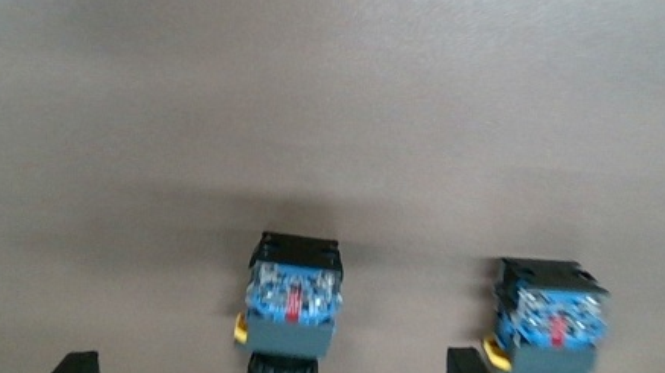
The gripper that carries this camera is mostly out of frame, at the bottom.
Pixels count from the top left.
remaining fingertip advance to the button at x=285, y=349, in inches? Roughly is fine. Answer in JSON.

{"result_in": 2}

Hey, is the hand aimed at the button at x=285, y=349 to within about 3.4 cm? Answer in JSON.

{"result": true}

